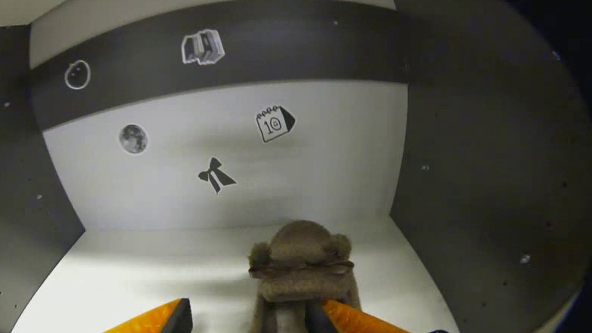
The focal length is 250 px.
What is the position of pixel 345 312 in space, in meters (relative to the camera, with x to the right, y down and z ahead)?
(0.033, 0.090, 0.112)

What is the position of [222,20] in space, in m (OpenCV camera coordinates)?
(-0.067, -0.187, 0.214)

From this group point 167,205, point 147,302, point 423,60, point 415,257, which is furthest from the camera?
point 167,205

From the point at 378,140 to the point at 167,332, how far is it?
30.3cm

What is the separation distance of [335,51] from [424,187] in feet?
0.647

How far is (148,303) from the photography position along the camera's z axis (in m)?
0.176

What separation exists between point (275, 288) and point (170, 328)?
0.070 meters

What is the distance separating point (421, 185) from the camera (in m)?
0.260

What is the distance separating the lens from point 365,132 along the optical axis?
0.292 metres

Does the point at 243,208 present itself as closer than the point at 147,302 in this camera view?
No

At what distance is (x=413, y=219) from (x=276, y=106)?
0.741ft

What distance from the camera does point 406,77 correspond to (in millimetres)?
261

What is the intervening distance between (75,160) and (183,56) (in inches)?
8.92

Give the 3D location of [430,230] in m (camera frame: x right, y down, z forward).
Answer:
(0.156, 0.073, 0.233)

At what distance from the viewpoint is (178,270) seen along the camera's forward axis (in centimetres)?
23.2

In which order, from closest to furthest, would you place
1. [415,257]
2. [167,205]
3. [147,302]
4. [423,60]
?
1. [147,302]
2. [423,60]
3. [415,257]
4. [167,205]

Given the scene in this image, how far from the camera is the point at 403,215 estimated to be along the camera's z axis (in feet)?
0.991

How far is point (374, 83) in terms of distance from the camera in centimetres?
26.7

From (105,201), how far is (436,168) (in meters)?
0.434

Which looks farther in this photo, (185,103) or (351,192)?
(351,192)

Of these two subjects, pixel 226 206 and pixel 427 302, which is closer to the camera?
pixel 427 302

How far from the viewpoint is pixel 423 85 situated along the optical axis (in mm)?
228

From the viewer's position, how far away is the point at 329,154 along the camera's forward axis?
298 millimetres
